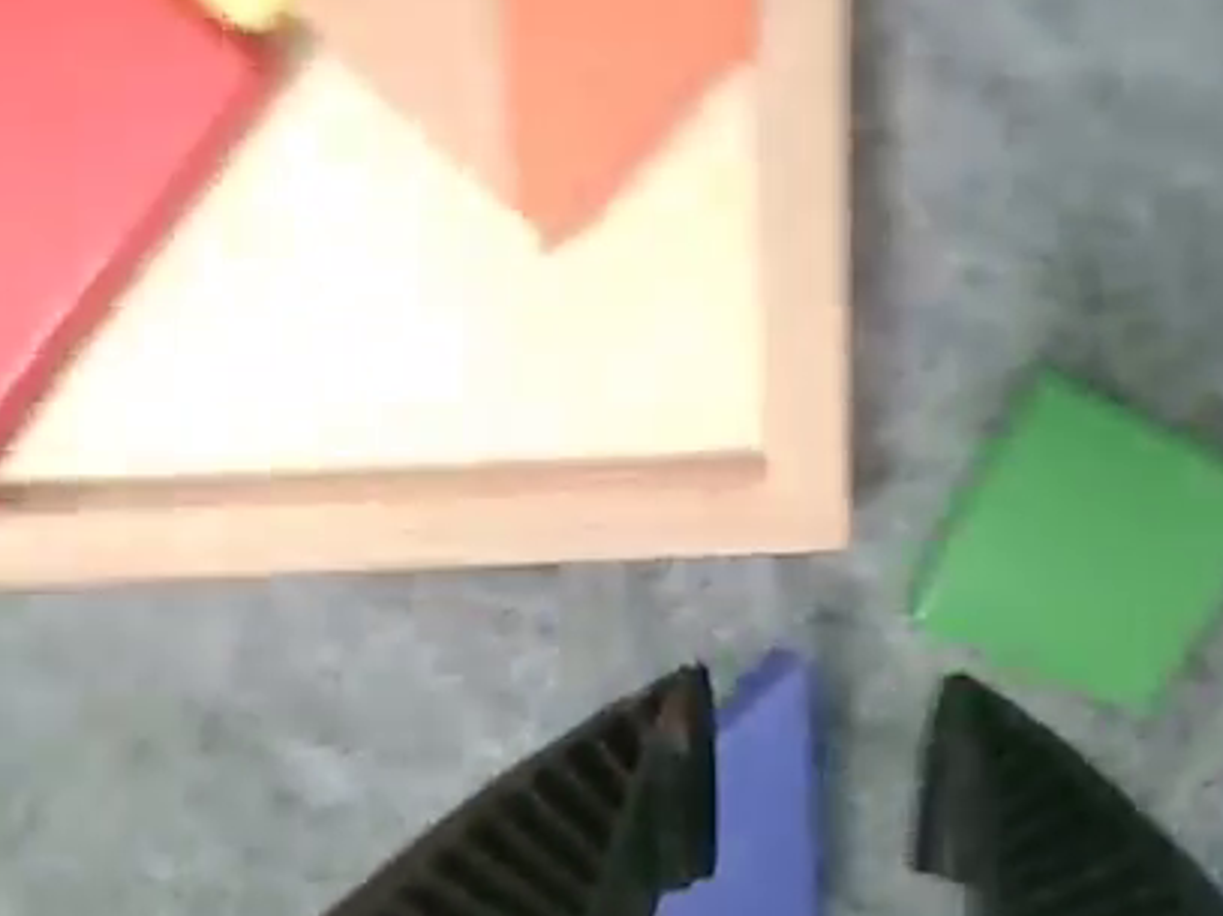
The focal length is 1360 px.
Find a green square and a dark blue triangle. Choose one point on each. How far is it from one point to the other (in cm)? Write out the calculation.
Green square: pixel (1092, 533), depth ≈ 16.5 cm
Dark blue triangle: pixel (755, 827), depth ≈ 18.1 cm
Difference across the image ≈ 5.7 cm
Depth difference = 18.1 − 16.5 = 1.6 cm
Straight-line distance = √(difference across the image² + depth difference²) = √(5.7² + 1.6²) = 5.9 cm
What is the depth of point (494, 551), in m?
0.168
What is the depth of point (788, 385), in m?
0.160
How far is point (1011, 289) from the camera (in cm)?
16.5
